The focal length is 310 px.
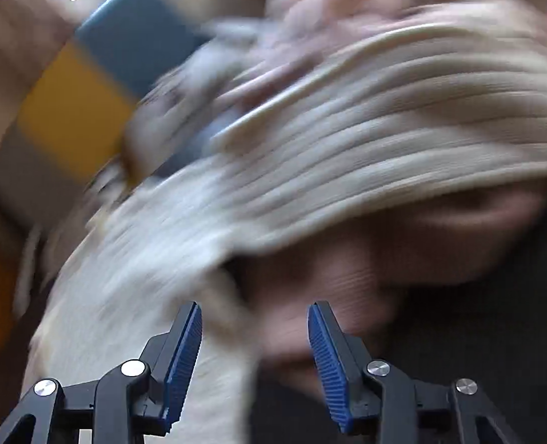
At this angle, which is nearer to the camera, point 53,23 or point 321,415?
point 321,415

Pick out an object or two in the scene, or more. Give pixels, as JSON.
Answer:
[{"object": "beige ribbed garment", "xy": [383, 117]}]

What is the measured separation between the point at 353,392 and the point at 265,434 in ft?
0.646

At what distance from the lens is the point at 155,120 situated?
902 mm

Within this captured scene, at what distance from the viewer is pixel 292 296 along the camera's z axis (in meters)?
0.251

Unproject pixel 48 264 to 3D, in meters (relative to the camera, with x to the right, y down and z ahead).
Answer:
(-0.841, 0.157, 0.924)

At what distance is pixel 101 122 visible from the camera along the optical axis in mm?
994

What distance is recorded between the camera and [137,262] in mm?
400

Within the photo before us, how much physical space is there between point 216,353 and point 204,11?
141.9 cm

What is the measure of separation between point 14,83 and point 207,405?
1522 mm

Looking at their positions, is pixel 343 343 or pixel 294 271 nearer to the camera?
pixel 343 343

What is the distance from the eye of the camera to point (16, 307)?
80.6 cm

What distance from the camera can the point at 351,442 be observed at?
7.07 inches

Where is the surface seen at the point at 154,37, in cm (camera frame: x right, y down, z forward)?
(-42.1, -68.3, 92.0)

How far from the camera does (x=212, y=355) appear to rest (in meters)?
0.272

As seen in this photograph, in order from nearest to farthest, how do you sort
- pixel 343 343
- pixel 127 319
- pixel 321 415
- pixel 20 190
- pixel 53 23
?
1. pixel 343 343
2. pixel 321 415
3. pixel 127 319
4. pixel 53 23
5. pixel 20 190

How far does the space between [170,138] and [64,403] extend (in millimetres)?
918

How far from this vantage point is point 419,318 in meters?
0.207
